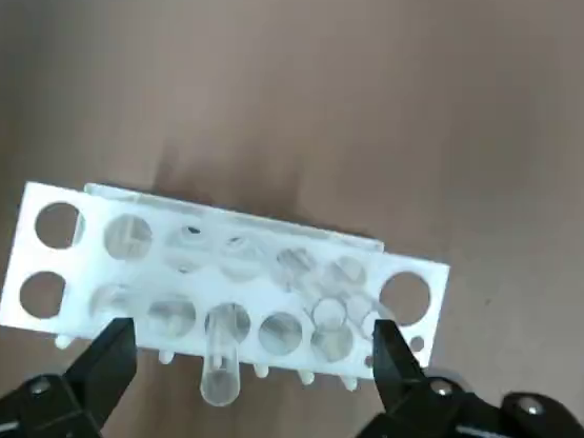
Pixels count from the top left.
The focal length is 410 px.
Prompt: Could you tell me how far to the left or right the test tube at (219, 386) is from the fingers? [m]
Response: Left 0.016 meters.

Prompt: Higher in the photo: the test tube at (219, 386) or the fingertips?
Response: The fingertips.

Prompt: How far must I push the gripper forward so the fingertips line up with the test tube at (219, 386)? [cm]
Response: Approximately 0.6 centimeters.

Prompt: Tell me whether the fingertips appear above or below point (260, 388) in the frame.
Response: Above.

